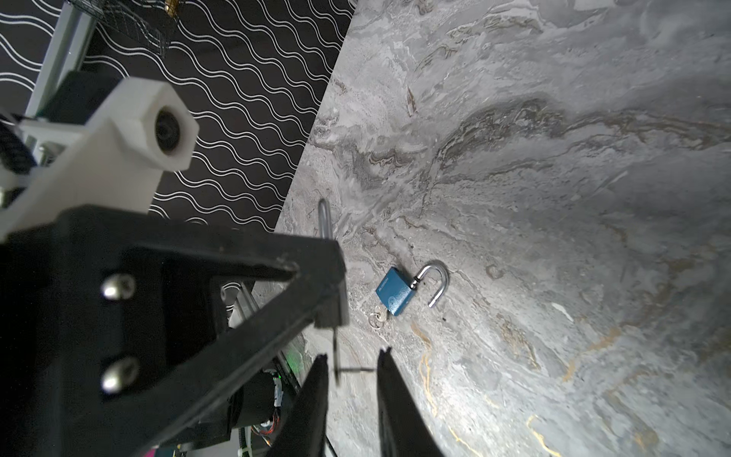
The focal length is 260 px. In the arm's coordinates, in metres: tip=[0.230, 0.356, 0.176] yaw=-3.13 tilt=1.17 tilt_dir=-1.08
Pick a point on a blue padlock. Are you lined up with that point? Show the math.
Blue padlock: at (397, 289)
Spot straight below the gripper: (349, 368)
Offset right in the picture ≈ -0.089 m (measured parallel to the ground, though from here the point appears right of the landing spot)
Offset up in the picture ≈ 0.069 m
Picture right, in the arm's axes = (cos(yaw), sin(yaw)) = (cos(-3.13), sin(-3.13)) = (-1.000, -0.012)
Picture up, in the arm's axes = (-sin(yaw), cos(yaw)) = (0.012, -1.000)
Move = offset right × picture right + offset up × picture up = -0.089 × (-1.000, -0.012) + 0.069 × (0.012, -1.000) = (0.090, -0.068) m
New position = tip + move = (0.230, 0.356) + (0.090, -0.068) = (0.320, 0.288) m
Distance to move = √(0.090² + (-0.068)²) = 0.113 m
Lined up (within 0.02 m)? 0.113 ≥ 0.02, so no
